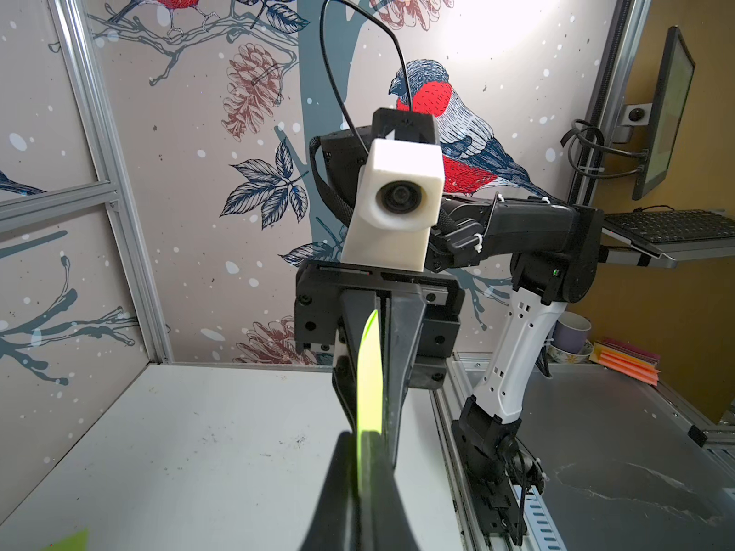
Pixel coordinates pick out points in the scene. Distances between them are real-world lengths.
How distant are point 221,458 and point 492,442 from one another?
480 millimetres

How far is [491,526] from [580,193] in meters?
0.619

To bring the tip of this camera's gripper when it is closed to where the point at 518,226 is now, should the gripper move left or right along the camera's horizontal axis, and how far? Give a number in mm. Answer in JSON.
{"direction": "right", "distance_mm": 167}

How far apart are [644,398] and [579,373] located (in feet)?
0.429

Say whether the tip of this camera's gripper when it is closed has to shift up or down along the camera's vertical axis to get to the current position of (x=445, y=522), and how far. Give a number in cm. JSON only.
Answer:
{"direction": "down", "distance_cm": 31.8}

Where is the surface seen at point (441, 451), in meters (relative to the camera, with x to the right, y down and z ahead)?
(0.143, 0.318, 0.606)

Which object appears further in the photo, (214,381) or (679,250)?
(214,381)

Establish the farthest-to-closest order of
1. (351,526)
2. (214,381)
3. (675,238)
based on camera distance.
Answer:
(214,381) > (675,238) > (351,526)

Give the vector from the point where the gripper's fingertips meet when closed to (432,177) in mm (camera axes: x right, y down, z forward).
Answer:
(26, -85, 25)

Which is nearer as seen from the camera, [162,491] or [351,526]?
[351,526]

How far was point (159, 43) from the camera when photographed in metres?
0.575

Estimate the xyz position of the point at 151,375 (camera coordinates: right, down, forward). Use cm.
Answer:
(-52.9, 22.8, 75.6)

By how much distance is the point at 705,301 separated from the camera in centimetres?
84.5

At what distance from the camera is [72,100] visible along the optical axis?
58.0cm

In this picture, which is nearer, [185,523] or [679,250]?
[185,523]

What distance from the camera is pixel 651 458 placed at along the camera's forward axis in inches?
23.77

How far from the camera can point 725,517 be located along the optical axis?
519 mm

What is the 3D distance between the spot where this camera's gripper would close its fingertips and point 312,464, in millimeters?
561

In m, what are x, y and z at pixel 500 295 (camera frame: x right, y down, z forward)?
(0.344, 0.049, 0.804)

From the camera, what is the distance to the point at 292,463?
22.55 inches

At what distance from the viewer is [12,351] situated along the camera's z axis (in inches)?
20.58

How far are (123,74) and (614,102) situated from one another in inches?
37.82

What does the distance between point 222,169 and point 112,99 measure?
238 millimetres

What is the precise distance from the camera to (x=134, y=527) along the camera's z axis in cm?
47.4

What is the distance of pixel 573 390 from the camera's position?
0.754 m

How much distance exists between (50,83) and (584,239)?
35.32 inches

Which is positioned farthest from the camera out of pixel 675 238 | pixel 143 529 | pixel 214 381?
pixel 214 381
